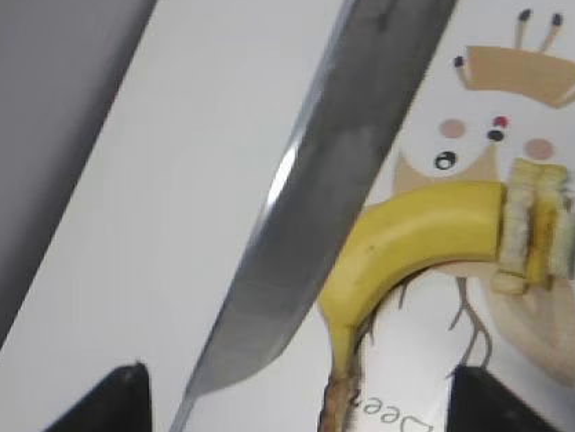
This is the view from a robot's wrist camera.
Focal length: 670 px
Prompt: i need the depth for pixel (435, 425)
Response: 31.0 centimeters.

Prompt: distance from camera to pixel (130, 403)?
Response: 10.2 centimeters.

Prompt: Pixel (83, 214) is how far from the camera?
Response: 45.0 centimeters.

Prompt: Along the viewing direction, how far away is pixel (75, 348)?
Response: 42.4 centimeters.

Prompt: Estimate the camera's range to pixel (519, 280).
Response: 30.7 centimeters.

